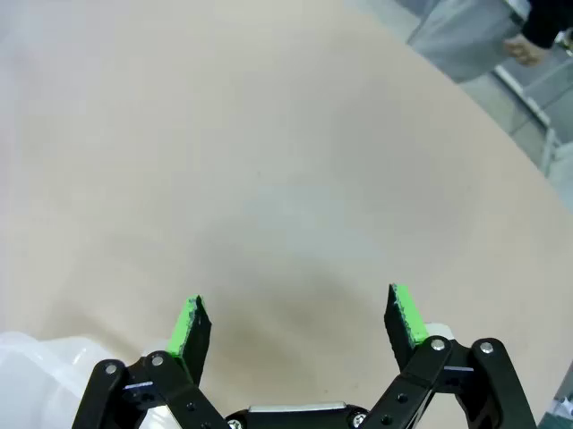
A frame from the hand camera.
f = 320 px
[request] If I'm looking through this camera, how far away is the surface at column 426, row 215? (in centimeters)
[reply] 26.4 centimeters
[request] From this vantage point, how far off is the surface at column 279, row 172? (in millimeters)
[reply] 251 millimeters
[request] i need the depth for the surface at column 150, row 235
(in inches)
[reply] 9.2 inches
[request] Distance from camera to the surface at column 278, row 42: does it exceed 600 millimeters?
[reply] no
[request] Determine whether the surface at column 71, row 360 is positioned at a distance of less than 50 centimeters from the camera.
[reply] yes
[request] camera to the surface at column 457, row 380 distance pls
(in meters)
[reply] 0.089 meters
